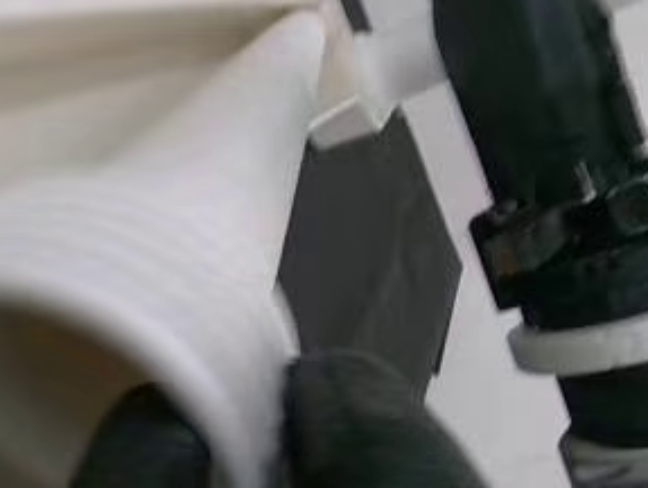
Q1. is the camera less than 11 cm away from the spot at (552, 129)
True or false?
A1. False.

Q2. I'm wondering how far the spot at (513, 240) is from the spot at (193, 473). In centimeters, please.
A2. 18.1 cm.

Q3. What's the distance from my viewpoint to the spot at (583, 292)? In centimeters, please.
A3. 24.3 cm.

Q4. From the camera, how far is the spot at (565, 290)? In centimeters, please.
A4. 24.4 cm.

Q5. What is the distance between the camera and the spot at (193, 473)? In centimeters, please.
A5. 7.3 cm.

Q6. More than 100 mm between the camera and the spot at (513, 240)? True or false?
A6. True.

